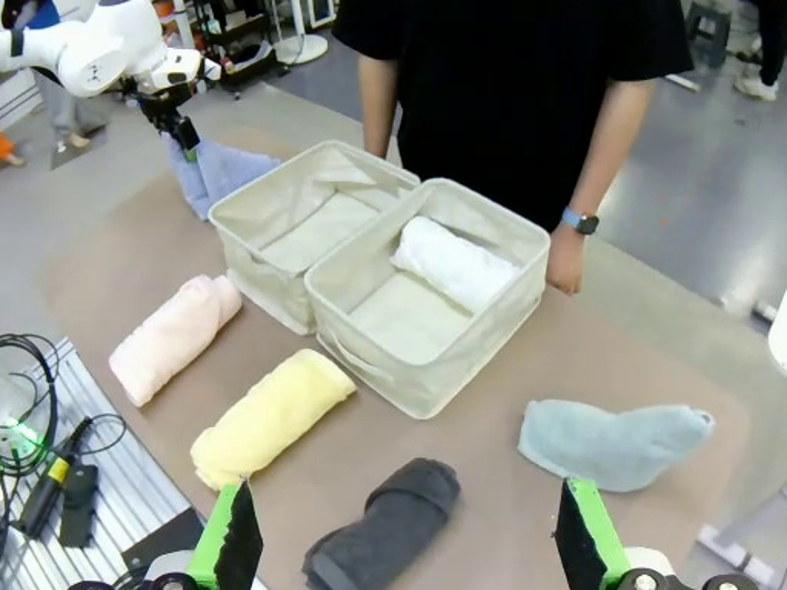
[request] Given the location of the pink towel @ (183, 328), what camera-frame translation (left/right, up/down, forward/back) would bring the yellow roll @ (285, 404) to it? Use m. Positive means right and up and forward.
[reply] -0.173, 0.096, 0.085
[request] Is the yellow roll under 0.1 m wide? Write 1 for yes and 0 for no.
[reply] 1
